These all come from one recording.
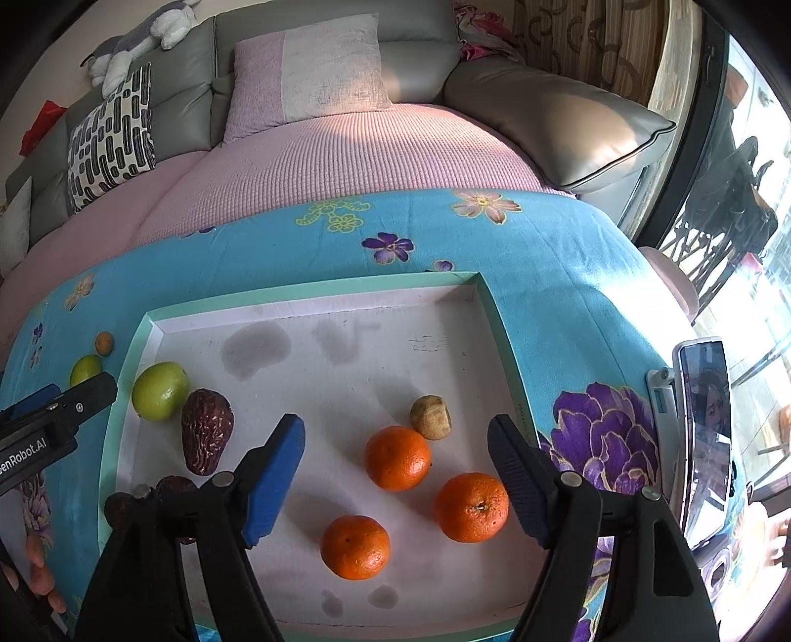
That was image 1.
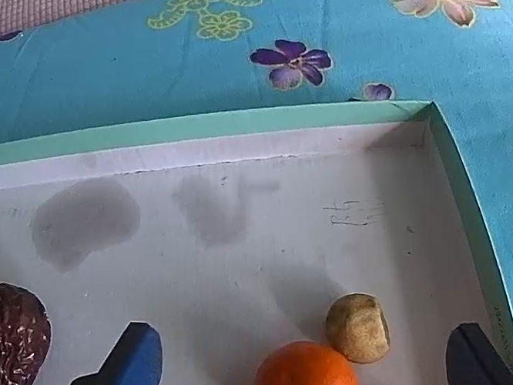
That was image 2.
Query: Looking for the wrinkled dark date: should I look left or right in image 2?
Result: Left.
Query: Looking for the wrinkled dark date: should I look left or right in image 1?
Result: Left.
